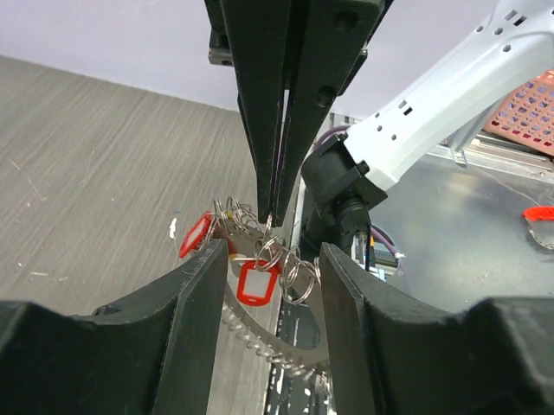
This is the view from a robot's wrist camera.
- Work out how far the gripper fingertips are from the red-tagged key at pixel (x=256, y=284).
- About 2.6 inches straight-line.
